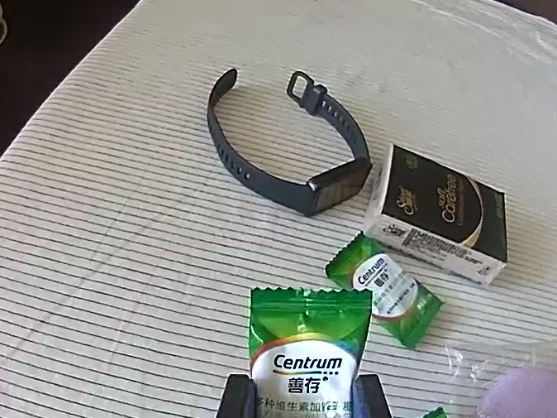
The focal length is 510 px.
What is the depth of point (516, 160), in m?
0.347
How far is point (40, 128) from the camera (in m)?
0.243
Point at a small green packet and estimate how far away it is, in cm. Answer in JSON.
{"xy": [406, 306], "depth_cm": 23.5}
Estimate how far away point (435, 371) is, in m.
0.225
